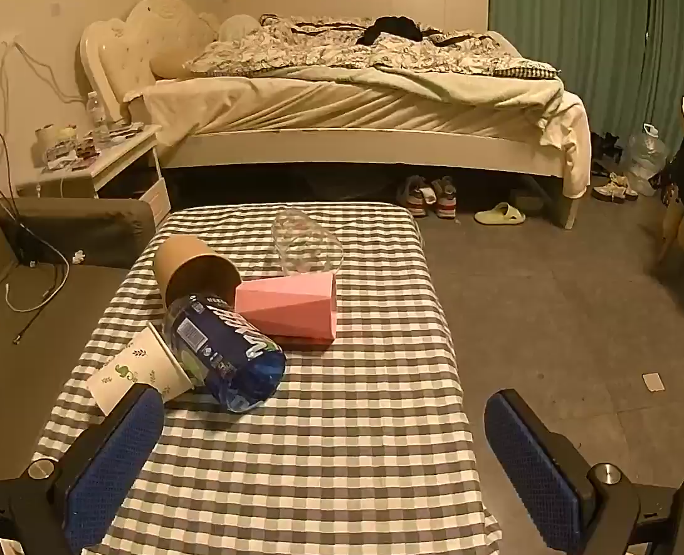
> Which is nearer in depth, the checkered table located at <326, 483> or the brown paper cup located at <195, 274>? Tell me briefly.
The checkered table is the nearer one.
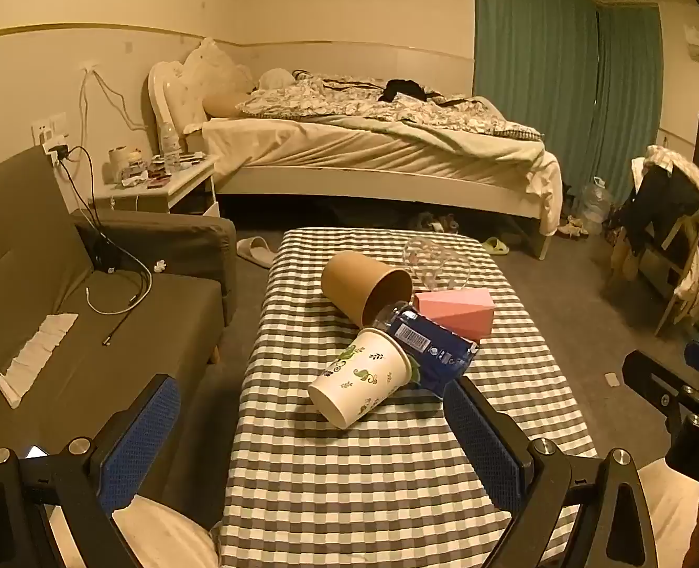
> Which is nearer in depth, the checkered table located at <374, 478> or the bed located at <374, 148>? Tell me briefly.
The checkered table is the nearer one.
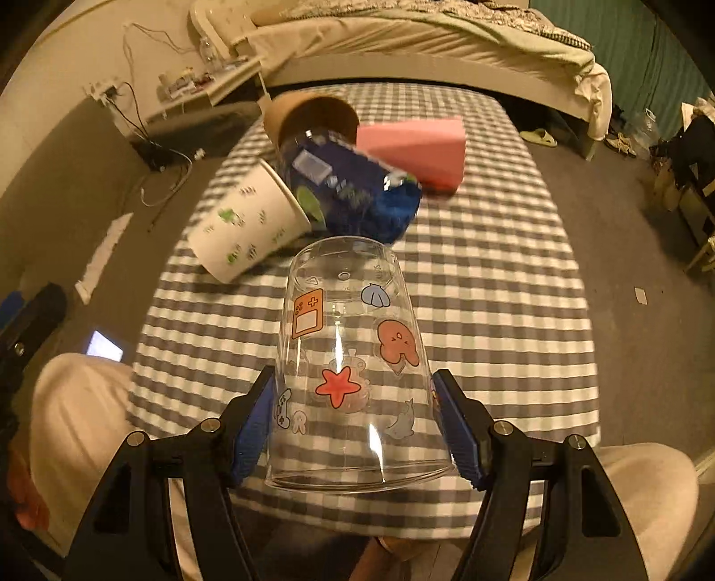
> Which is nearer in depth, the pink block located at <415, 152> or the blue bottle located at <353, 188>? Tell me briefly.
The blue bottle is the nearer one.
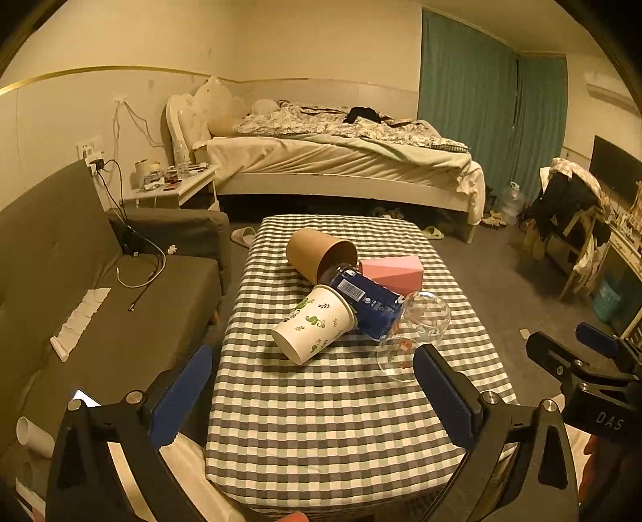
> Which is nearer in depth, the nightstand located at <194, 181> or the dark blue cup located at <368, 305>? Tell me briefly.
The dark blue cup is the nearer one.
